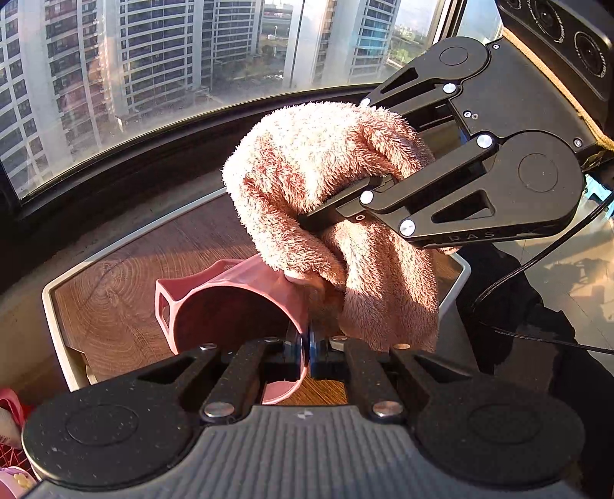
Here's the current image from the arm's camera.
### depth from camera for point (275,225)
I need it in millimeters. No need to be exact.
151 mm

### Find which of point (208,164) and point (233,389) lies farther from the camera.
Point (208,164)

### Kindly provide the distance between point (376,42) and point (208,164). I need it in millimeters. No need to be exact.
492 mm

